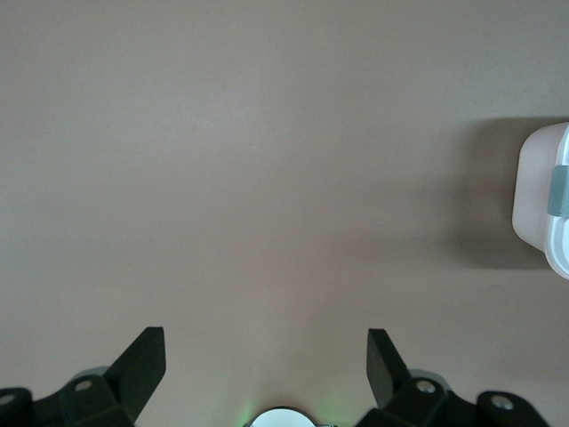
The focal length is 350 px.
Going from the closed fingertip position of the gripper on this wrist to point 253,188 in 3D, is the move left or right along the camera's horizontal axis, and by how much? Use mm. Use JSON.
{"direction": "left", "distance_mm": 49}

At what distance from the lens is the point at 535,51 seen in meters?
0.54

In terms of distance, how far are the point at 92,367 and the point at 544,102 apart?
979mm

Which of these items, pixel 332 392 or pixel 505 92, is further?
pixel 332 392

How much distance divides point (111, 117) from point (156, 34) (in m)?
0.16

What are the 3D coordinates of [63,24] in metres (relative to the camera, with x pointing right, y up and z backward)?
(-0.379, 0.326, -0.579)

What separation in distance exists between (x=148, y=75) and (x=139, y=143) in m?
0.12

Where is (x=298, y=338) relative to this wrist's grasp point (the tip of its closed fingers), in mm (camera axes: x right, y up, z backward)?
(32, -173, -505)

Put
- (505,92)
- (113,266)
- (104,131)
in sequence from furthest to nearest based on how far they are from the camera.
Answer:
(113,266) > (104,131) > (505,92)

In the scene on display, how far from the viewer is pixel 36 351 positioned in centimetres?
71.5

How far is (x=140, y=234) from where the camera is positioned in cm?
64.6

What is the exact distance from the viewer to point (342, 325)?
0.66 m

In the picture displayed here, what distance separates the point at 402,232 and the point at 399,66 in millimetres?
279

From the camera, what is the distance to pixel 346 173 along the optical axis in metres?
0.60

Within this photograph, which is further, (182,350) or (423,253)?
(182,350)

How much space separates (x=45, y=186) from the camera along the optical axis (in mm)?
639

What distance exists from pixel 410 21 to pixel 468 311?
1.687 feet

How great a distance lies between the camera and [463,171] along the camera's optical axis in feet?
1.92

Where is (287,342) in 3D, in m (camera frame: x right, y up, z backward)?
(0.001, -0.243, -0.672)

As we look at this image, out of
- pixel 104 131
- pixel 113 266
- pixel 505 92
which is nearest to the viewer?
pixel 505 92

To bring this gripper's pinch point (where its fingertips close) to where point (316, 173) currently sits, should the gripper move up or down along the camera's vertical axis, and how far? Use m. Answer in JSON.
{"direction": "up", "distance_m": 0.138}

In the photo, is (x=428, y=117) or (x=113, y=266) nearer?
(x=428, y=117)

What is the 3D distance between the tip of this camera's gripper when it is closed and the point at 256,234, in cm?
47.0

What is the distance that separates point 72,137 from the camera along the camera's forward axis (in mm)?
617

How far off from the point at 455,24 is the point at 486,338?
553 millimetres

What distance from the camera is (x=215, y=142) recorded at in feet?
1.98

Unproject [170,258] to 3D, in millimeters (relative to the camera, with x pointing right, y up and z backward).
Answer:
(-222, -78, -652)
